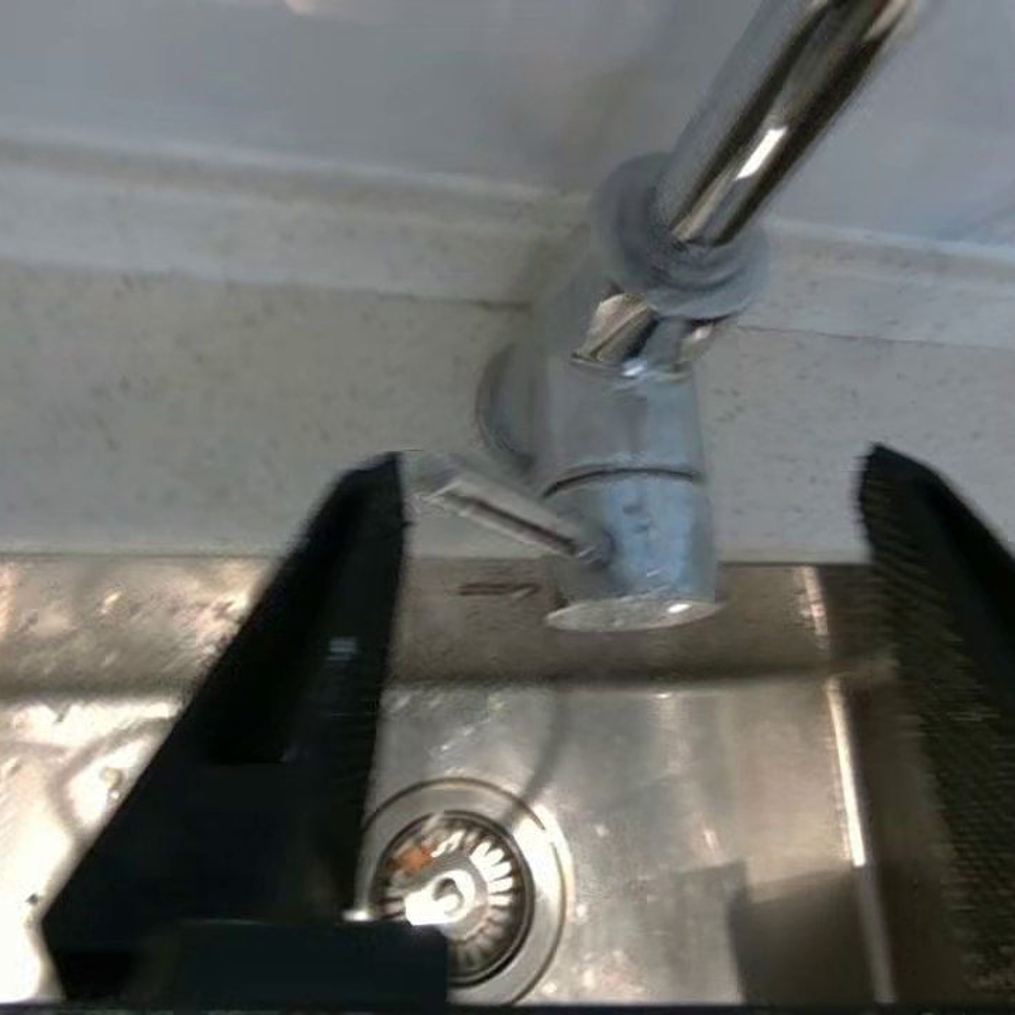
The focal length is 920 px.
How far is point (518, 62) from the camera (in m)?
0.243
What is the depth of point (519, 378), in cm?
29.9
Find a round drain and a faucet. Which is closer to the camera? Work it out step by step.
Round drain: at (460, 847), depth ≈ 49.6 cm
Faucet: at (585, 399), depth ≈ 26.6 cm
Depths: 26.6 < 49.6
Closer: faucet
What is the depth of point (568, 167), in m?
0.288
